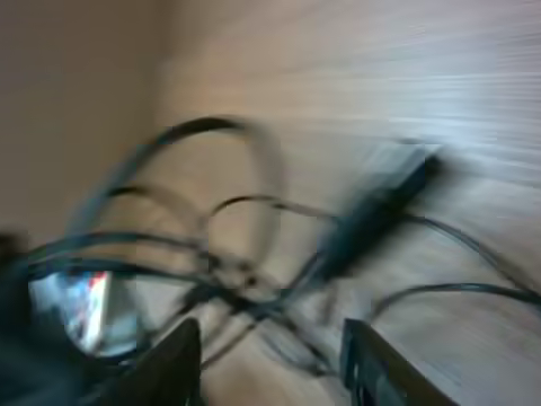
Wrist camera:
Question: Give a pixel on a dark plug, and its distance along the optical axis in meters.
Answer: (x=378, y=214), 0.241m

